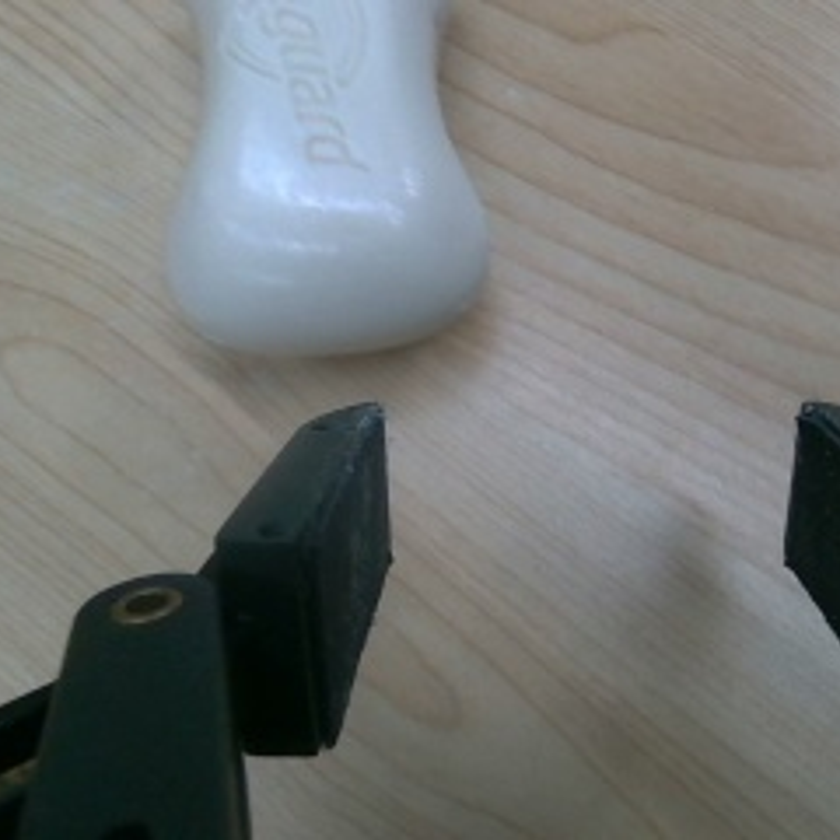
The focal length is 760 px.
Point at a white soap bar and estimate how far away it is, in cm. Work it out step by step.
Location: (327, 229)
Endpoints: (187, 178), (467, 178)
Size in the image = 467 - 187 = 280 px
Real size ≈ 4.3 cm
Depth = focal length * real size / size in the image = 760 * 4.3 / 280 = 11.7 cm
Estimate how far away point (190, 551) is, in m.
0.13
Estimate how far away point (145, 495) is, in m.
0.13
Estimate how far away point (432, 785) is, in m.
0.12
